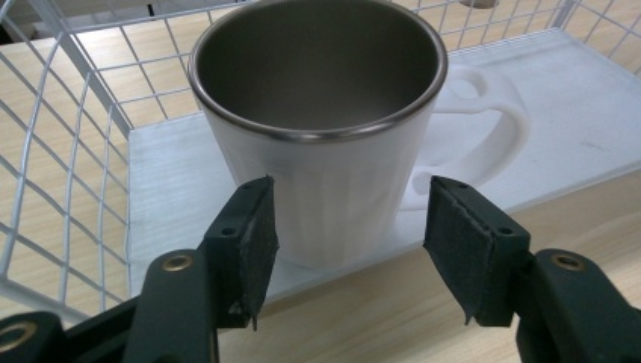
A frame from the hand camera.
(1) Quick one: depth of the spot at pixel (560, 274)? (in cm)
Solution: 6.2 cm.
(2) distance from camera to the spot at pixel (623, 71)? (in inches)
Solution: 10.6 in.
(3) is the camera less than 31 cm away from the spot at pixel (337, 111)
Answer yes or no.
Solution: Yes.
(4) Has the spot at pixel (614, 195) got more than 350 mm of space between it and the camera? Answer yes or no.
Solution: No.
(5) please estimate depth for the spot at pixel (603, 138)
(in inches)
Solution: 8.9 in.
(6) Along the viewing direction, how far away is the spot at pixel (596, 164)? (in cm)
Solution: 21.1 cm.
